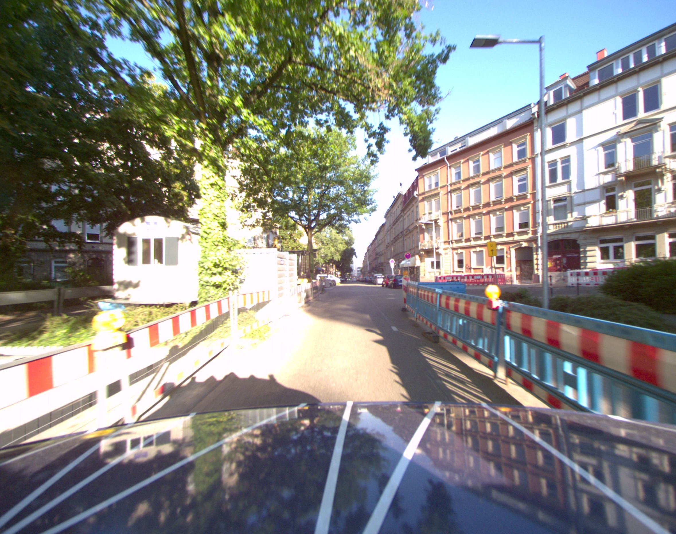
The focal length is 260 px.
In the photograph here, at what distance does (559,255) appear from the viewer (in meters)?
21.7

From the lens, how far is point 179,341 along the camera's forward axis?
11.8 feet

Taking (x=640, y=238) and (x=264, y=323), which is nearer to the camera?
(x=264, y=323)

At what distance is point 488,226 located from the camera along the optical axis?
26619mm

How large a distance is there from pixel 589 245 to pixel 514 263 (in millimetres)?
5649

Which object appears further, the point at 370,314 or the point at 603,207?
the point at 603,207

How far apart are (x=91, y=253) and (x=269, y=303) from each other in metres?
28.3

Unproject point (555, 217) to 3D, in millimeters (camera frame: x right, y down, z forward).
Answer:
(19246, -4375, 22249)

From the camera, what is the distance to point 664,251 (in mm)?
16620

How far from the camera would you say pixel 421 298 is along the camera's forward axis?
7038mm

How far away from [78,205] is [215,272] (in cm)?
1681

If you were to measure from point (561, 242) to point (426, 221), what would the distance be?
45.9 ft

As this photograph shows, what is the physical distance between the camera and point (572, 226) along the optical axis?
68.3 ft

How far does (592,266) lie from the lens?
1961 cm

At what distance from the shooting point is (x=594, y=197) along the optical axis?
19568mm

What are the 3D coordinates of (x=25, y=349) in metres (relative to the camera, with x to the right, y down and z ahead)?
(-6.12, 1.63, 5.40)

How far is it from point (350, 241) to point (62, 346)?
5804cm

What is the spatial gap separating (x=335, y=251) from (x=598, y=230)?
146 ft

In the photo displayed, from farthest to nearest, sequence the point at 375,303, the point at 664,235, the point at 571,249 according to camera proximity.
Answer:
1. the point at 571,249
2. the point at 664,235
3. the point at 375,303

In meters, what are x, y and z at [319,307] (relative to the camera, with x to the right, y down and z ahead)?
(-0.84, 1.89, 12.09)

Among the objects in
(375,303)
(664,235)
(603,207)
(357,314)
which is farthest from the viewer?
(603,207)

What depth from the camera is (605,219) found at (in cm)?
1906

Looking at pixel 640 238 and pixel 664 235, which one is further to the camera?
pixel 640 238
